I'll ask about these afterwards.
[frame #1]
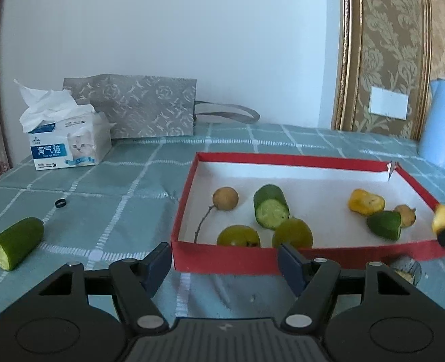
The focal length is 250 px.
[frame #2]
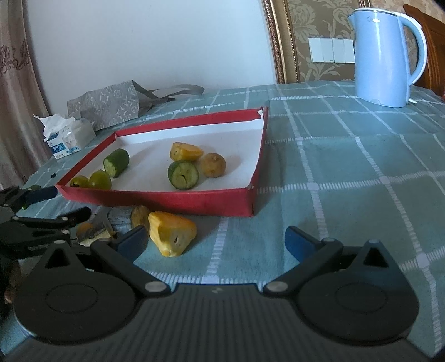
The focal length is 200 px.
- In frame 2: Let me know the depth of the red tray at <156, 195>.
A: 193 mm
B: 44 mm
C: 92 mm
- A
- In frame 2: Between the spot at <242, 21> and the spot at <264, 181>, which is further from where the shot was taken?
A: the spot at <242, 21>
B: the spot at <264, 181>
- A
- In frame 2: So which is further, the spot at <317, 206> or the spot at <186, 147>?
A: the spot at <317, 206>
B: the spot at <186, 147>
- B
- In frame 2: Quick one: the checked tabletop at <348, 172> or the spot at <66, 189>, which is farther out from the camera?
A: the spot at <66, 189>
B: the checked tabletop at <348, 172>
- A
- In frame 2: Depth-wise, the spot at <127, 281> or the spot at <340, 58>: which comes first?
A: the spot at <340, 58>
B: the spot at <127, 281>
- B
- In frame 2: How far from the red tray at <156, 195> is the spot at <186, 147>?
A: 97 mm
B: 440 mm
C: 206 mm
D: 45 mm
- A
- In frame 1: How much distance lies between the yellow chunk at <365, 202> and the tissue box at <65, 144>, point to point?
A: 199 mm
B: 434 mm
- B
